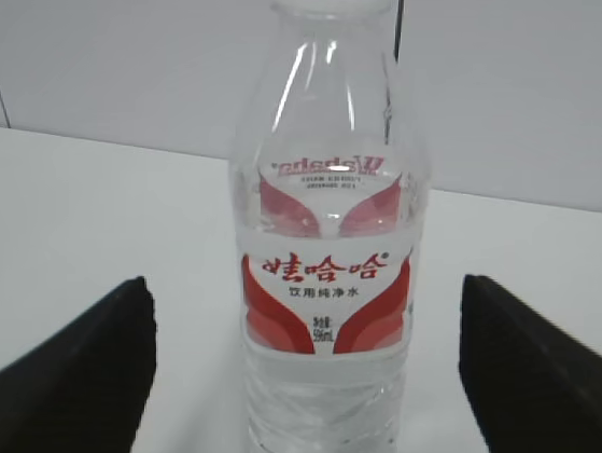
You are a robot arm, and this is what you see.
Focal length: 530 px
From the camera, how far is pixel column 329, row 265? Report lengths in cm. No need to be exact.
The camera sees pixel column 329, row 265 at a depth of 15 centimetres.
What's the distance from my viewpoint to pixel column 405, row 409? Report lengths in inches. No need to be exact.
The camera is separated from pixel column 405, row 409 by 11 inches.
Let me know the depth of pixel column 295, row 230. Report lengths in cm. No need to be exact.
The camera sees pixel column 295, row 230 at a depth of 15 centimetres.
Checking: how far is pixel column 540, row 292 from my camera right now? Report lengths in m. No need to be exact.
Pixel column 540, row 292 sits 0.34 metres from the camera.
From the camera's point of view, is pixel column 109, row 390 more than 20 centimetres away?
No
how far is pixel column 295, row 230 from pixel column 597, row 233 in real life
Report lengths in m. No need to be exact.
The segment joining pixel column 597, row 233 and pixel column 295, row 230 has a length of 0.34 metres.
